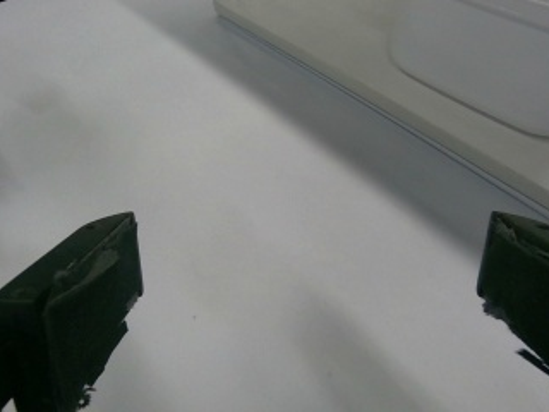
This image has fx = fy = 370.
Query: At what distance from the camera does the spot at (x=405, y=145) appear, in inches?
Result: It's roughly 8.4 inches from the lens.
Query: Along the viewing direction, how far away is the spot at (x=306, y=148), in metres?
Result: I'd say 0.216 metres.
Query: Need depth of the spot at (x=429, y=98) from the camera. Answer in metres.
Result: Somewhere near 0.210 metres.
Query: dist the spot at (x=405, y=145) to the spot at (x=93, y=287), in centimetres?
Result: I'd say 18.7 centimetres.
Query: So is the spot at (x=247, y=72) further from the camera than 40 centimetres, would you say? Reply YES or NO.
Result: NO
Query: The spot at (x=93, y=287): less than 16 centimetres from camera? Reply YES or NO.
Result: YES
